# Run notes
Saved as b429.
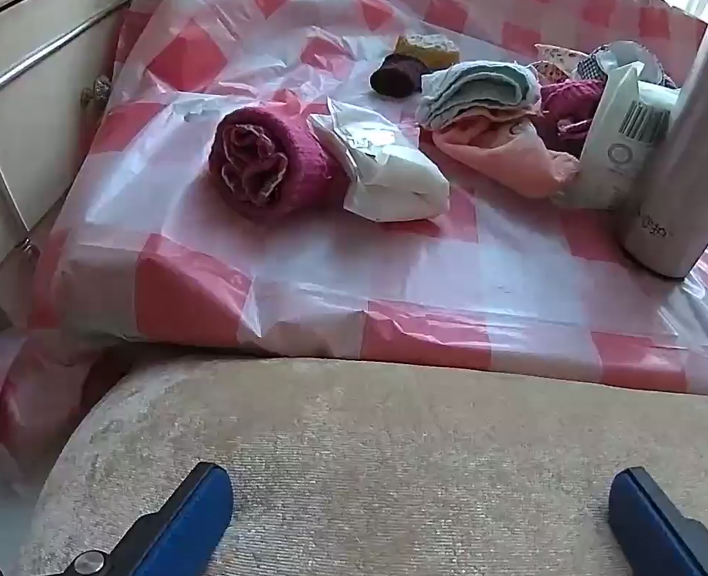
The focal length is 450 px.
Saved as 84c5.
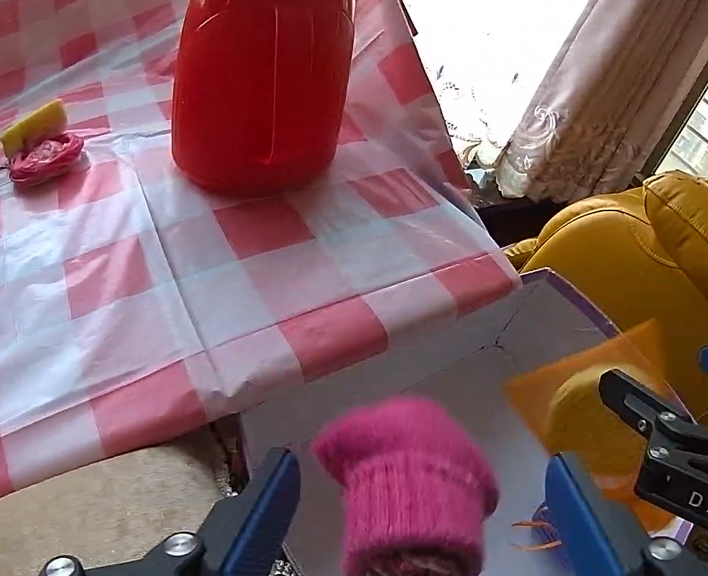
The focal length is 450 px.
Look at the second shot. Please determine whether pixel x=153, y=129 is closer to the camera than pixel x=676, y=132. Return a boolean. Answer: True
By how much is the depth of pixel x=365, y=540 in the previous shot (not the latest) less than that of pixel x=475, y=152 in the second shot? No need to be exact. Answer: 123 cm
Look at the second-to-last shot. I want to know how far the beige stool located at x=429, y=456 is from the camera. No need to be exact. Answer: 12 cm
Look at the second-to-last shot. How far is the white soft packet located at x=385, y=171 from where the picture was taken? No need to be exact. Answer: 23 cm
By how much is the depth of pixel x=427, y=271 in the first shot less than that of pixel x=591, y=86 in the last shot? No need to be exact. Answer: 76 cm
